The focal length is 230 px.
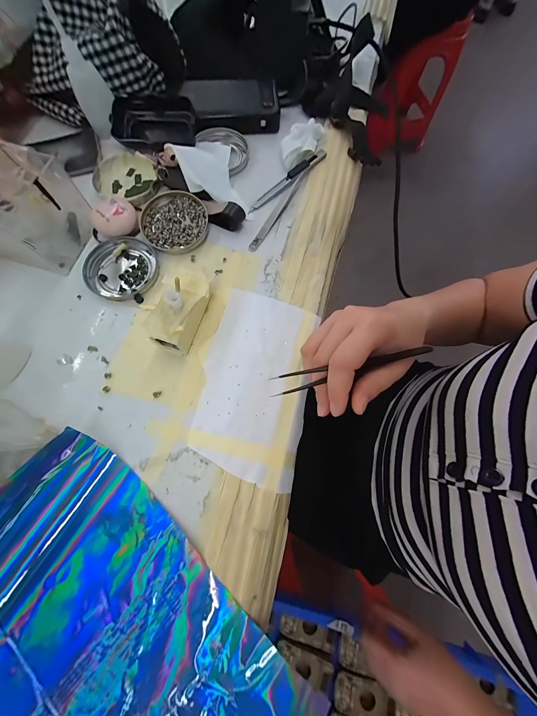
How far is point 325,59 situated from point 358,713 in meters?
1.011

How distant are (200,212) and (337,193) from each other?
7.15 inches

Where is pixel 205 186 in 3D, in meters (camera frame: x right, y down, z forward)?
(-0.076, -0.205, 0.280)

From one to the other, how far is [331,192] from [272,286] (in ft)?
0.522

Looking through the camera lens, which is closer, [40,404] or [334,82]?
[40,404]

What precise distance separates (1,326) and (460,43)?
2.087 m

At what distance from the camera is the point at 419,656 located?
11.18 inches

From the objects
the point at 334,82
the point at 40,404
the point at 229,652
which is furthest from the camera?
the point at 334,82

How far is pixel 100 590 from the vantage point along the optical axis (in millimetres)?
193

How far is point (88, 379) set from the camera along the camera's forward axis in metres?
0.237

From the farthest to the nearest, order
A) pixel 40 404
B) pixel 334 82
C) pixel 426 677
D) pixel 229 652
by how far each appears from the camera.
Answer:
1. pixel 334 82
2. pixel 426 677
3. pixel 40 404
4. pixel 229 652

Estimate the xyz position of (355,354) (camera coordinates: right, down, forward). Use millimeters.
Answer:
(62, -3, 167)

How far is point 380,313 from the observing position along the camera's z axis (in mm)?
182

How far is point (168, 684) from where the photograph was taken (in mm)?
171

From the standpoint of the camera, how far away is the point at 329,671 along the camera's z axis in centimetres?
38.9

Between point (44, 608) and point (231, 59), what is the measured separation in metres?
0.756

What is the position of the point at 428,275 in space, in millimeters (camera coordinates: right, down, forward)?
(1256, -649, 1837)

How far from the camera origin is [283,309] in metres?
0.263

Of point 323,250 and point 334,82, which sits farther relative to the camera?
point 334,82

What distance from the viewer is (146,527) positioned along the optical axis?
205 millimetres

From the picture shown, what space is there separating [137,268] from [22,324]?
130 mm

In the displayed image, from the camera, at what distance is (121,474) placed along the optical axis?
21.5 cm

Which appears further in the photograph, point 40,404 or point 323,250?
point 323,250
